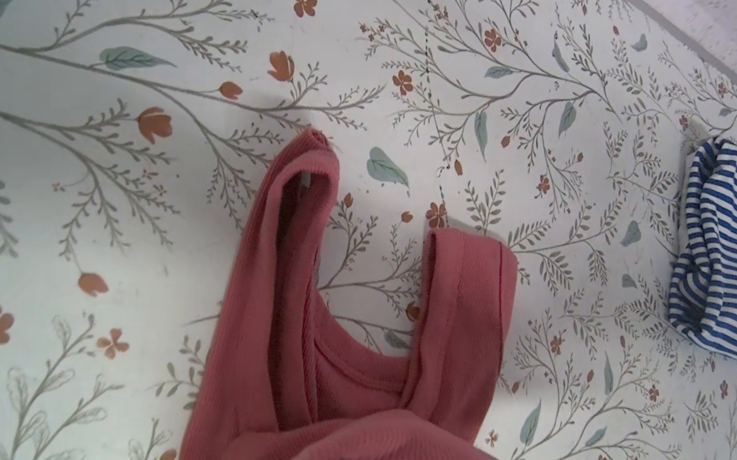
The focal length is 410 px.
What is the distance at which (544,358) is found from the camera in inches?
12.24

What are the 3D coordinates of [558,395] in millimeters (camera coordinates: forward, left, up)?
(316, -141, -118)

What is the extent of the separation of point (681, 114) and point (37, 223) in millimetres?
535

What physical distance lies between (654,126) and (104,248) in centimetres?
46.1

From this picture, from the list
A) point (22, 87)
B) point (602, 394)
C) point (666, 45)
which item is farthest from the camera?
point (666, 45)

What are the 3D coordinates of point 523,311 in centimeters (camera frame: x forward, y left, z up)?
(30.3, -11.0, -5.6)

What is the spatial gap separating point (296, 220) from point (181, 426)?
10.8 centimetres

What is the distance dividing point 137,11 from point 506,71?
24.3cm

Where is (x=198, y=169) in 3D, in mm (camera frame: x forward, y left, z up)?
(192, 84, 27)

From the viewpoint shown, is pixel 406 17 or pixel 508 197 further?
pixel 508 197

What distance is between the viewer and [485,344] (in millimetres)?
262

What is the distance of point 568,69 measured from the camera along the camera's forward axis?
0.351 m

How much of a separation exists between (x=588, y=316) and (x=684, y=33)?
12.99 inches

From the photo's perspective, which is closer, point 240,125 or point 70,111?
point 70,111

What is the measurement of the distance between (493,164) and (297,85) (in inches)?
5.90

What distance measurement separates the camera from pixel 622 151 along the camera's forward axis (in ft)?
1.258

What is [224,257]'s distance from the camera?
0.639 feet

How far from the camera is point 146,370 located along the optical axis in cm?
17.2

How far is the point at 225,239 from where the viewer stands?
19.6cm

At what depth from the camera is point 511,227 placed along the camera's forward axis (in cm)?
30.4

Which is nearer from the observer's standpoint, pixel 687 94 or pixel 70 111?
pixel 70 111

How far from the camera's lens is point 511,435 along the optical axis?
0.287 metres

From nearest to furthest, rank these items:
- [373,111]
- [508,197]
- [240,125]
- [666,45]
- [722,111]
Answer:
1. [240,125]
2. [373,111]
3. [508,197]
4. [666,45]
5. [722,111]
